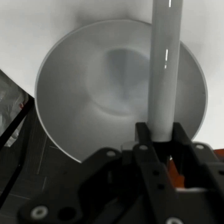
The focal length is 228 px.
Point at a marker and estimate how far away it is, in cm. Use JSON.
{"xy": [165, 70], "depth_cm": 14.6}
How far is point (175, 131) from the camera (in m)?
0.154
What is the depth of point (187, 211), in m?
0.081
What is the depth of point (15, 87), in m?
0.991
